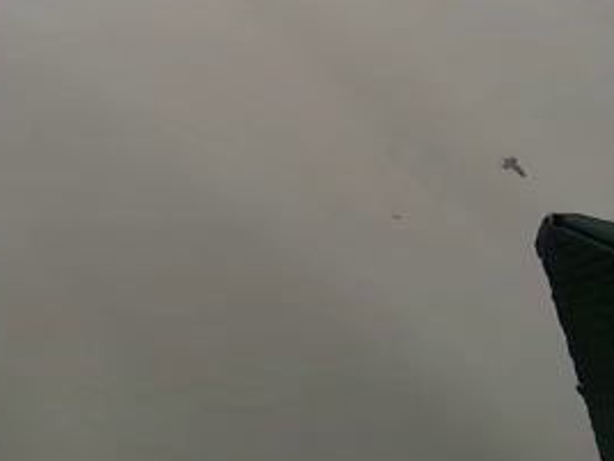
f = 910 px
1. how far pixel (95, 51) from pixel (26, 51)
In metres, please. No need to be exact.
0.02 metres.
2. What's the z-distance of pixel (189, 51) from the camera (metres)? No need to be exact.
0.25 metres.
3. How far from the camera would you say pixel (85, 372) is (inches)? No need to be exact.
7 inches.
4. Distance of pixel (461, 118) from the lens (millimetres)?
272 millimetres.
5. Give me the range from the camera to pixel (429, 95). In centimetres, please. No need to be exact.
28 centimetres.
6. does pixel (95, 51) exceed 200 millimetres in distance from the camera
Yes.
